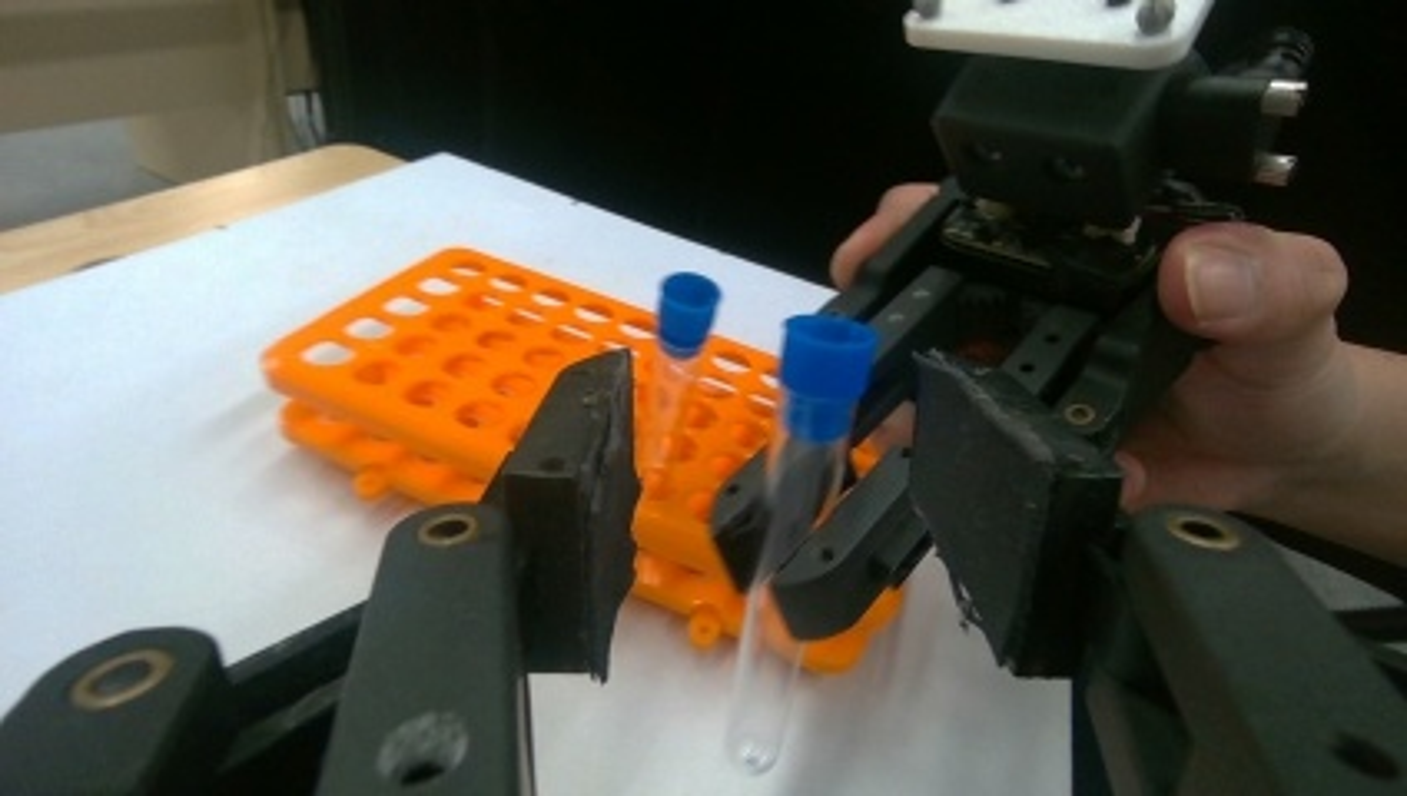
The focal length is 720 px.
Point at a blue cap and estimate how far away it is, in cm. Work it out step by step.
Pixel: (691, 293)
Edges: (673, 352), (696, 272)
Span in pixels = sqrt((696 - 673)**2 + (352 - 272)**2) = 83 px
Actual span ~ 2.2 cm
Distance = focal length * actual span / span in pixels = 720 * 2.2 / 83 = 19.1 cm
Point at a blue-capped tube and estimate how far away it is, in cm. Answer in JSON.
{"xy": [827, 343], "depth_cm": 12.1}
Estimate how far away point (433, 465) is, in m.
0.273
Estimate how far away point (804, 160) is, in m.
1.073
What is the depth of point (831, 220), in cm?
109.6
